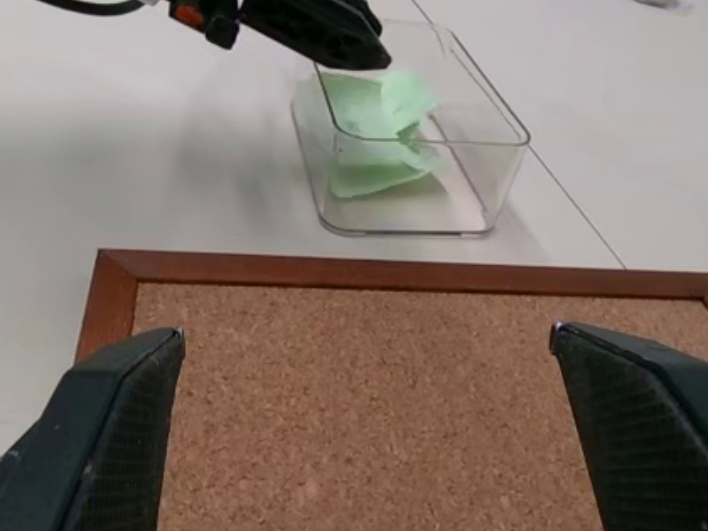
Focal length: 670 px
(1) From the camera, how far is the spot at pixel column 395, row 80 in centimetres? No need to be exact.
Solution: about 40 centimetres
(2) Is the spot at pixel column 221, row 272 nearer the camera than the spot at pixel column 408, row 209, or is it the reverse?
Solution: the spot at pixel column 221, row 272
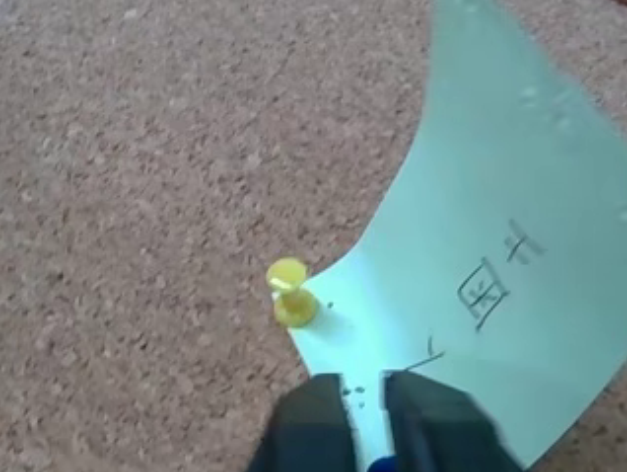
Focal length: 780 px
(3) From the camera, how far is the spot at pixel column 66, row 153 in centimetres? No need to be exact.
Solution: about 17 centimetres
(4) Is the spot at pixel column 251, row 303 nearer the camera than the spot at pixel column 551, row 239, or is it the reverse?
Solution: the spot at pixel column 551, row 239
